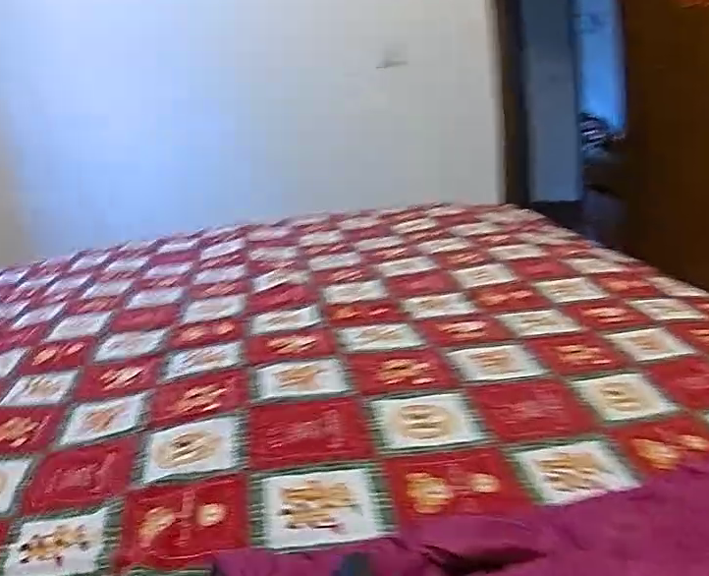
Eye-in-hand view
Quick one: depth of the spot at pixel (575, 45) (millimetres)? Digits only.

3969

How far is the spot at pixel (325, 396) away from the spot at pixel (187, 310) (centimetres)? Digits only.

34.7

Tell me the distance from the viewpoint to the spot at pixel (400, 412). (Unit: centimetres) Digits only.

49.2

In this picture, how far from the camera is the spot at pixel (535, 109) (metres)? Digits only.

4.033

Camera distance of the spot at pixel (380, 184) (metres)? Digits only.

2.315

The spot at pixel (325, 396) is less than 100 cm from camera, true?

yes

